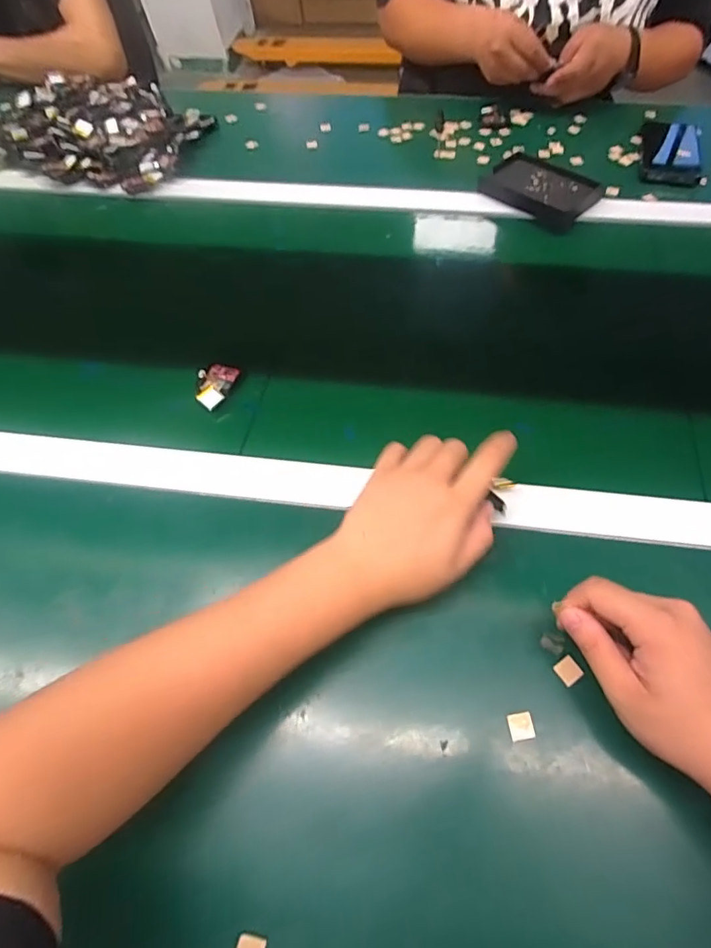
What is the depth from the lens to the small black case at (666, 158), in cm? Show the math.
Opposite edges: (672, 123), (672, 186)
Physical size across the line of sight ≈ 9.0 cm
Size in pixels = 186 − 123 = 63 px
Focal length ≈ 500 px
Distance from the camera = focal length × physical size / size in pixels = 500 × 9.0 / 63 = 71.4 cm
